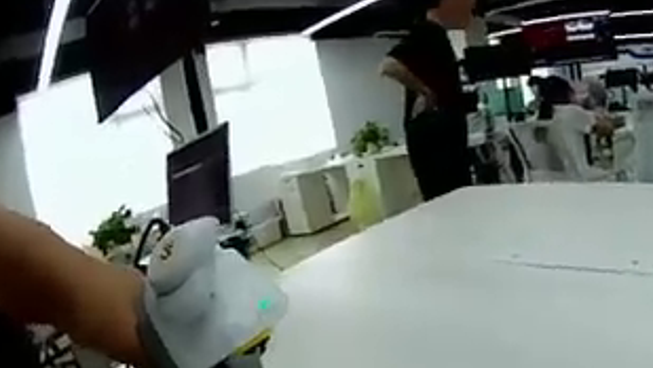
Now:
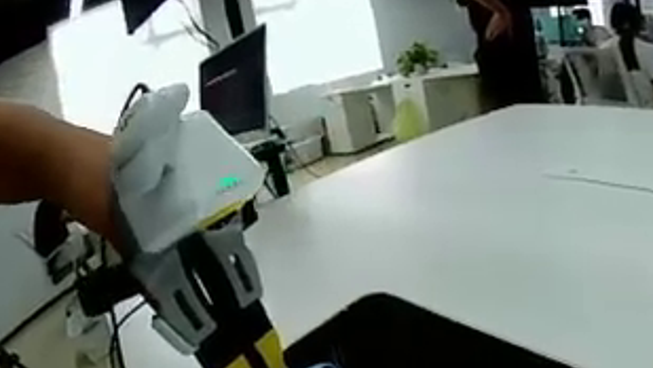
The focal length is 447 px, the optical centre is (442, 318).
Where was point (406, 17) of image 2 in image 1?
[358, 94]
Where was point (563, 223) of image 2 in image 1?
[503, 308]
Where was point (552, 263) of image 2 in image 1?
[494, 347]
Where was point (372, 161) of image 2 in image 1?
[331, 253]
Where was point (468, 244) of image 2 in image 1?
[420, 334]
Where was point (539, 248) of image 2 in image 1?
[483, 334]
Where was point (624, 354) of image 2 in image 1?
out of view
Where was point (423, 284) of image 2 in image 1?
out of view
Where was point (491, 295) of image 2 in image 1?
out of view
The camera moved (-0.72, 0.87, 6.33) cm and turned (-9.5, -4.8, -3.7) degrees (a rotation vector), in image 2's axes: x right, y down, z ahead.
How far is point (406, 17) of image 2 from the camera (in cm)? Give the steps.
In image 1: (358, 94)
Lens distortion: too large to triangulate
Estimated depth ≈ 456.5 cm
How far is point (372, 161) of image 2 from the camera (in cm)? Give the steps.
In image 1: (331, 253)
Lens distortion: too large to triangulate
Estimated depth ≈ 85.6 cm
